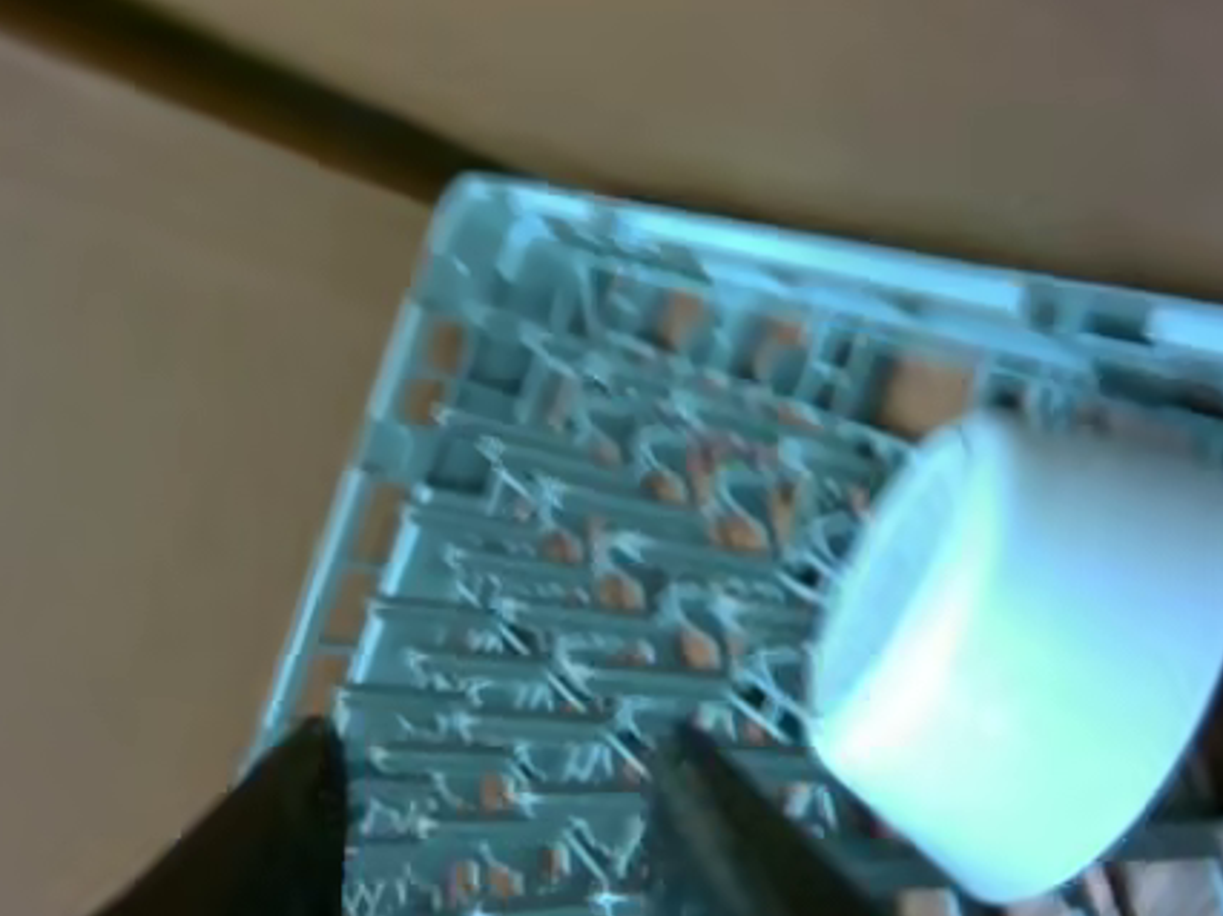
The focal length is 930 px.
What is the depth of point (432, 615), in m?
0.54
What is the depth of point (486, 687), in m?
0.50
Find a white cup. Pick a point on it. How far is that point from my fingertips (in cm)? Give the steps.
Where the fingertips would meet: pixel (492, 773), depth ≈ 9.5 cm
White cup: pixel (1029, 636), depth ≈ 20.0 cm
Ahead = object depth - fingertip depth = 20.0 - 9.5 = 10.5 cm
Right of the fingertips ≈ 11.6 cm
Down from the fingertips ≈ 0.9 cm
Distance = √(ahead² + right² + down²) = √(10.5² + 11.6² + 0.9²) = 15.7 cm
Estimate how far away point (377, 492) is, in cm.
51.9
